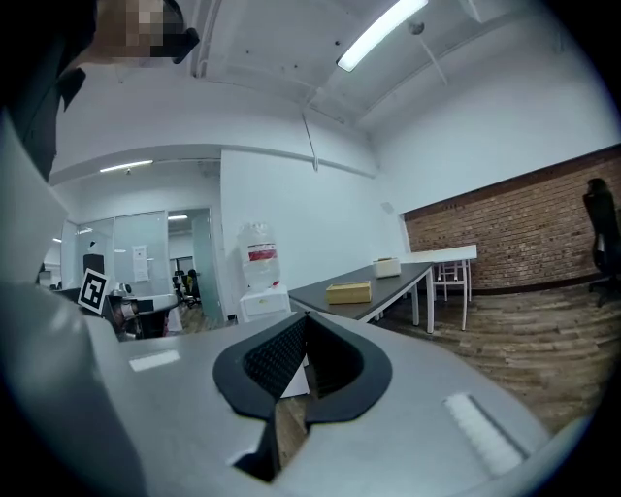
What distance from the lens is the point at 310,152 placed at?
4.989ft

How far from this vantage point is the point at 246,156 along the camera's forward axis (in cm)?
119.6

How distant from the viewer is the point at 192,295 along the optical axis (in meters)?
3.77

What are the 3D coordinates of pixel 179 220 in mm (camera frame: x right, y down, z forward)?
(-4253, -804, 3800)

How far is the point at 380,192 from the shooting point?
2.20 meters

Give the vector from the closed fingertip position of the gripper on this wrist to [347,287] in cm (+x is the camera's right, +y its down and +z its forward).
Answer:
(19.6, 16.4, 61.6)

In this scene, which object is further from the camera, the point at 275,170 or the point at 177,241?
the point at 177,241

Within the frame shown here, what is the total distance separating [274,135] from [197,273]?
3.30 m

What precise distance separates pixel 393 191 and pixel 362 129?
1.28 metres

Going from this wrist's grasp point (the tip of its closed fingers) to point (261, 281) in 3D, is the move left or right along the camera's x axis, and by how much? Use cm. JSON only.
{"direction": "left", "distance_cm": 30.6}

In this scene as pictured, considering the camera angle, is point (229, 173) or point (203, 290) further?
point (203, 290)

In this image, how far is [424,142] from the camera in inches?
59.82

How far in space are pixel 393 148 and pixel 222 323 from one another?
437.1 cm

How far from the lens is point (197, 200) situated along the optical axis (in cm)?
252.9

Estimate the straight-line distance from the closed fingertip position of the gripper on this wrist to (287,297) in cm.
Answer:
79.1

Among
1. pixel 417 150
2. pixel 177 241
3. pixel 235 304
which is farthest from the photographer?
pixel 177 241

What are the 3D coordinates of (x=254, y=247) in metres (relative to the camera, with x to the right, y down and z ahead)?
(-0.344, 0.009, 0.866)

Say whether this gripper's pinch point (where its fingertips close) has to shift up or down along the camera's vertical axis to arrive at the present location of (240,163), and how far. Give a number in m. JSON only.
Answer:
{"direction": "up", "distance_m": 0.799}

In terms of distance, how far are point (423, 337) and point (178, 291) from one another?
19.645 ft

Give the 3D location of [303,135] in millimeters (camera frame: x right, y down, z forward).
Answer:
(-92, -1327, 1522)

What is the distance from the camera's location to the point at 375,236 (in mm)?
1948

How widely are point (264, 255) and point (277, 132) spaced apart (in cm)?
138.3

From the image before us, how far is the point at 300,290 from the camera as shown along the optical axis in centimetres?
116.3

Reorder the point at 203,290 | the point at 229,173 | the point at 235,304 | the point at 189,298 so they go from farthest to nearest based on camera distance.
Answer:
the point at 189,298
the point at 203,290
the point at 229,173
the point at 235,304

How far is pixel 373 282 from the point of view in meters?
0.98

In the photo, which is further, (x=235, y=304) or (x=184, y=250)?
(x=184, y=250)

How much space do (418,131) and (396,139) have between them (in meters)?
0.39
